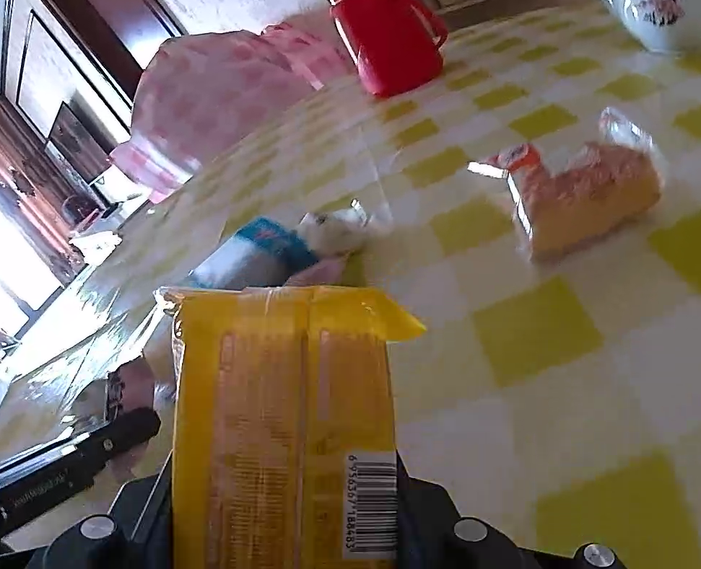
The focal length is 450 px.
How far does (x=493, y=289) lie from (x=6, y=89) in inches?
216.62

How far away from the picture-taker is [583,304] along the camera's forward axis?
201 millimetres

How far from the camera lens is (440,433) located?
0.611 ft

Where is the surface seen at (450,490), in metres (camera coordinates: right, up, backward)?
(0.042, -0.081, -0.162)

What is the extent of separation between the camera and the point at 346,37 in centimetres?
62.3

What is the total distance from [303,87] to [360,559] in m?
1.389

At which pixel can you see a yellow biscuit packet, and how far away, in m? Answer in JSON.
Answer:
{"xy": [282, 490], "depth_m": 0.079}

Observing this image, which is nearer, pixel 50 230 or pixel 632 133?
pixel 632 133

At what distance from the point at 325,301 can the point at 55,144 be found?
4770 mm

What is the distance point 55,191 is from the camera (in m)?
4.383

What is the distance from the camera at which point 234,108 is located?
123.3 centimetres

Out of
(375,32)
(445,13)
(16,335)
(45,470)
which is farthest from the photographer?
(16,335)

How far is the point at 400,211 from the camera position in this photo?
0.357m

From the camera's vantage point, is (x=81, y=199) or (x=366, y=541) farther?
(x=81, y=199)

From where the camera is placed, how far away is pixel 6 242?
157.82 inches

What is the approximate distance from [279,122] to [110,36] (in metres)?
2.040

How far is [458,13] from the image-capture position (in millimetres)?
1101

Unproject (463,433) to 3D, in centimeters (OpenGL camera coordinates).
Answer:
(5.0, -6.3, -18.0)
